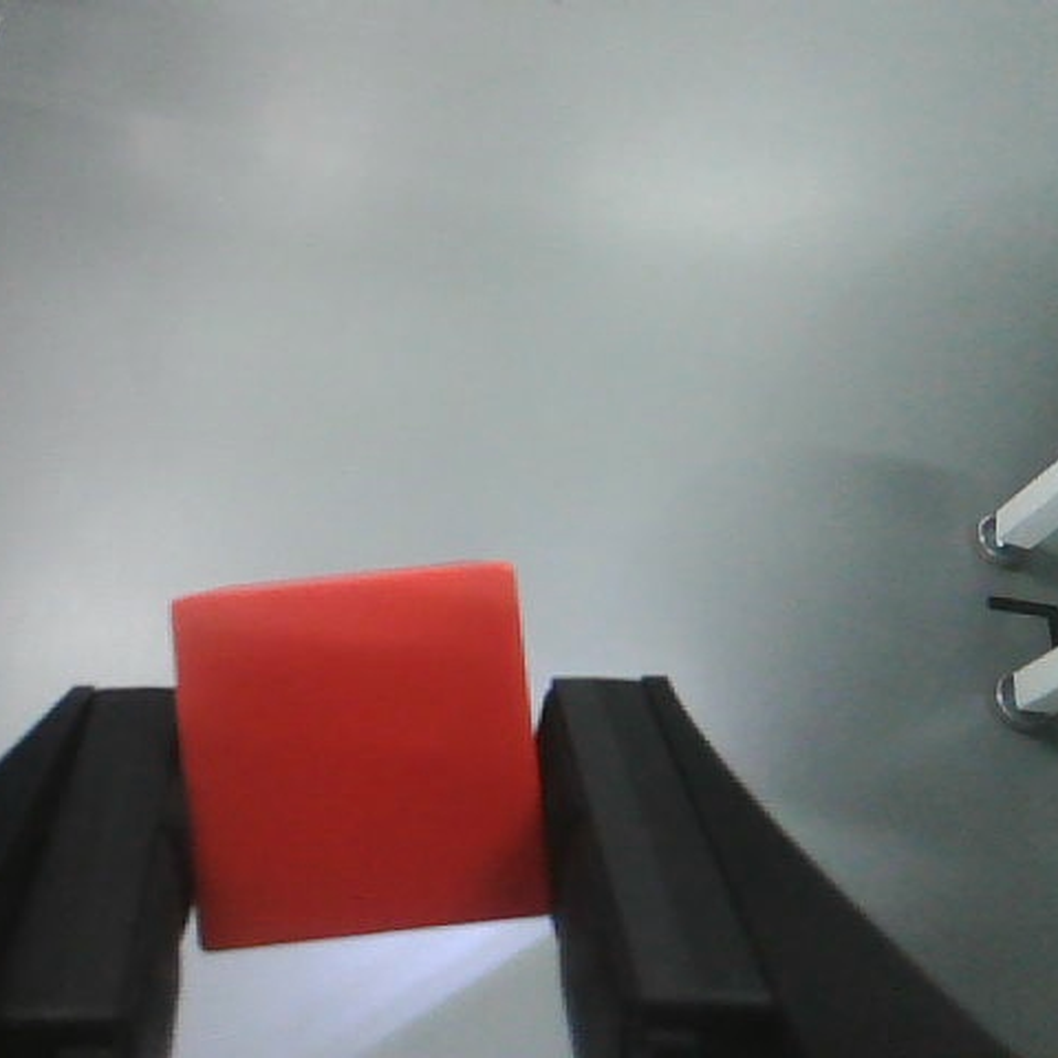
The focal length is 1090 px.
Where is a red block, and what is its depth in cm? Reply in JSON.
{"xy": [362, 776], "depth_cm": 11.2}
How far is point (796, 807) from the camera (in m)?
1.14
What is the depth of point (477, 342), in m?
1.43
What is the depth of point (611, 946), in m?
0.09
